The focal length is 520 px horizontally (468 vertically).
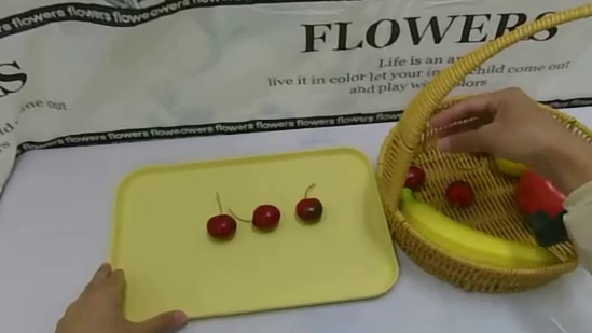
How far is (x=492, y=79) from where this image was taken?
670 mm

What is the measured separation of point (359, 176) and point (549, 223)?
0.225 metres

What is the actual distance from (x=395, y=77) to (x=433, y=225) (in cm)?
23.5

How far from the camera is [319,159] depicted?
2.063ft

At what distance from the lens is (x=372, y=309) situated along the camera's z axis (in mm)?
518

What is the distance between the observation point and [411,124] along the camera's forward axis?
414 mm

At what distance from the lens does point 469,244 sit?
19.98 inches

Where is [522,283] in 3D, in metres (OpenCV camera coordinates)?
(0.216, 0.123, 0.478)

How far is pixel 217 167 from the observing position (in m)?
0.630

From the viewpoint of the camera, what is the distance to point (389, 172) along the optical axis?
0.481 metres

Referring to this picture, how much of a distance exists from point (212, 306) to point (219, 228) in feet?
0.318

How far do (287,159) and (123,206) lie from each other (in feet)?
0.656

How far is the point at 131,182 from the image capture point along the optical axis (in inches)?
24.71

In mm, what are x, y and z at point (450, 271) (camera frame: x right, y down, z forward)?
(153, 115, 497)

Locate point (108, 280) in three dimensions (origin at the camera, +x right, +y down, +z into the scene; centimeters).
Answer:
(-18.5, 12.6, 51.9)

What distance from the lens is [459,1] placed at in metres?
0.586

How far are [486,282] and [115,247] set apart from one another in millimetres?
396
